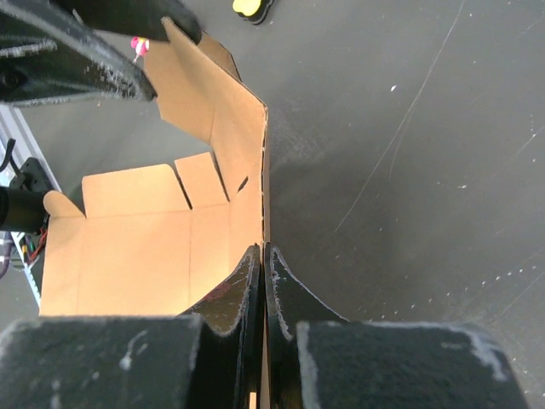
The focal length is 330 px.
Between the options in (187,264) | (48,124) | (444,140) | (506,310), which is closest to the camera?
(506,310)

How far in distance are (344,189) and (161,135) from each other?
0.827ft

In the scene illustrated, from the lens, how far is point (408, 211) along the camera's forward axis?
11.81 inches

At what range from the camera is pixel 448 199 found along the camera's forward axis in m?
0.29

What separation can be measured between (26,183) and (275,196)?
0.42m

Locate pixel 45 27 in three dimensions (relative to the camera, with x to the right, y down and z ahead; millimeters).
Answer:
(-80, -63, 116)

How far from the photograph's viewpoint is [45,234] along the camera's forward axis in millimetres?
489

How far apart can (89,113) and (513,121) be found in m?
0.53

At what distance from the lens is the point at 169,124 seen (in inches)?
16.97

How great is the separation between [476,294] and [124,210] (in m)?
0.39

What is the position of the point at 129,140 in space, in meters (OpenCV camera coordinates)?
(-0.197, -0.093, 0.457)

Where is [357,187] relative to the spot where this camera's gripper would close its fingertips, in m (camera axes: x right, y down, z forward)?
(0.085, -0.040, 0.173)

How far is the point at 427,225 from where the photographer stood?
0.29m

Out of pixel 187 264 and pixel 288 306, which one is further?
pixel 187 264

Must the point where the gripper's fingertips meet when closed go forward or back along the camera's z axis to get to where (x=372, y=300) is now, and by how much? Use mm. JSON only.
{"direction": "forward", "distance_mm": 153}

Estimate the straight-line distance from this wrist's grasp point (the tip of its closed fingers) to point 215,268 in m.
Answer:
0.22

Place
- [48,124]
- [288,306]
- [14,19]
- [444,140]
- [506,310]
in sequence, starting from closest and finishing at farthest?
[288,306], [14,19], [506,310], [444,140], [48,124]

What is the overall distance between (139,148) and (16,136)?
296 mm

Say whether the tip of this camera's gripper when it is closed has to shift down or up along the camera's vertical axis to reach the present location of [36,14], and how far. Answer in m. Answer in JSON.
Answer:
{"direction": "up", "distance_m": 0.087}

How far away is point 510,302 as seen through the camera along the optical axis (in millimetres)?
260

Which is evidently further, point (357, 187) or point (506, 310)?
point (357, 187)

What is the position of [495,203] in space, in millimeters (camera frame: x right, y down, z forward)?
(184, -3, 273)

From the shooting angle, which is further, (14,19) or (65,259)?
(65,259)

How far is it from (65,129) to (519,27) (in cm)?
58.9

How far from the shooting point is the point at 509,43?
0.931ft

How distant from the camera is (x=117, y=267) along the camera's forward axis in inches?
15.91

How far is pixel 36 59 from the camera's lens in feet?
0.45
